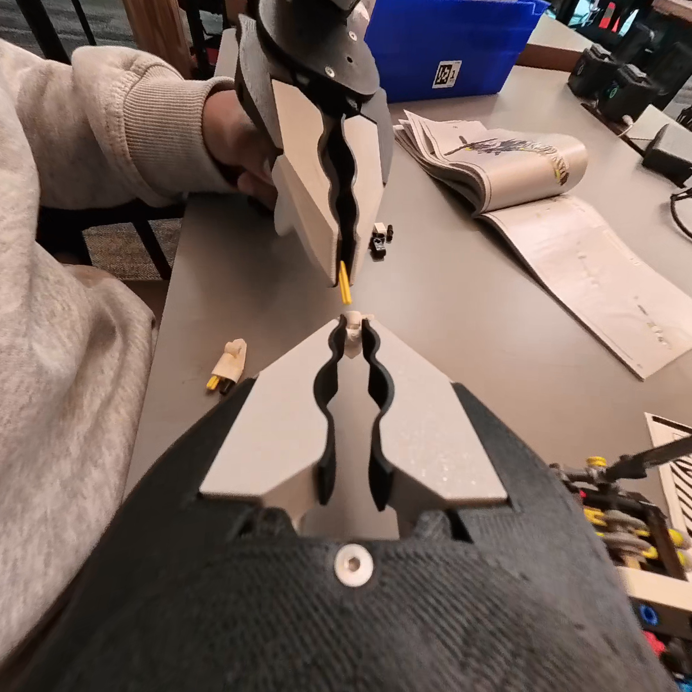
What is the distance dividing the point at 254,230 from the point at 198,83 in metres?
0.098

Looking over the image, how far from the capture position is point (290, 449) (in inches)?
2.90

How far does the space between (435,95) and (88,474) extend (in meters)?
0.575

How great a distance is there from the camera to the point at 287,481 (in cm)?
6.6

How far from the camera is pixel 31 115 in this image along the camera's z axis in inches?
9.16

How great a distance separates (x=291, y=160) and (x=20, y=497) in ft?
0.620

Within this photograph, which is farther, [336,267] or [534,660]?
[336,267]

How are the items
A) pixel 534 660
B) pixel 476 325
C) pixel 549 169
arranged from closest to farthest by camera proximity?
pixel 534 660
pixel 476 325
pixel 549 169

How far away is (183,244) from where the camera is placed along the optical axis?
24.0 cm

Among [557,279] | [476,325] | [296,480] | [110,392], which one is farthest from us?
[557,279]

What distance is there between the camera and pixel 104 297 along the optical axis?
0.239 metres

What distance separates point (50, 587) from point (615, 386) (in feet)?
1.050

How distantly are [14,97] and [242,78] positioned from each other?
0.670 ft

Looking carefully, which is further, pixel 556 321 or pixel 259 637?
pixel 556 321

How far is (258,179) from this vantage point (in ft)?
0.722

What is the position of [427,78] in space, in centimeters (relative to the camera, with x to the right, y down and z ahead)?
(11.2, -36.3, 42.5)

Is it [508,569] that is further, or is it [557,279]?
[557,279]

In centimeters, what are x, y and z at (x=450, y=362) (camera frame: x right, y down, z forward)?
(7.1, 1.1, 20.9)

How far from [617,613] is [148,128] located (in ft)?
1.032

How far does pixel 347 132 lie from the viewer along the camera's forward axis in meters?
0.172

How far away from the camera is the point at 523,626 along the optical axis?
4.3 cm

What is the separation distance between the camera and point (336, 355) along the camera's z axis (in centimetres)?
12.0

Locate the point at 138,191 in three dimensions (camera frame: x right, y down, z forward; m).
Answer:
(-0.165, -0.123, 0.257)
